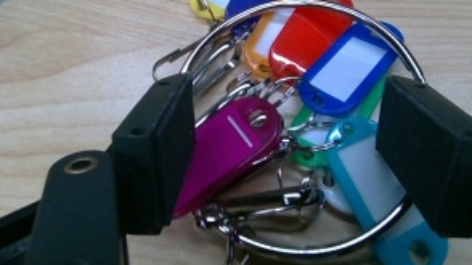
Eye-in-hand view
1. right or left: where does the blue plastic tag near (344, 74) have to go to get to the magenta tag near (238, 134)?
left
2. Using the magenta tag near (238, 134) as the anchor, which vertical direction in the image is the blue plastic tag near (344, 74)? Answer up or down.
up
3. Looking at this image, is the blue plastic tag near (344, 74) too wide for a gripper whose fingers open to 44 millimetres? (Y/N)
N
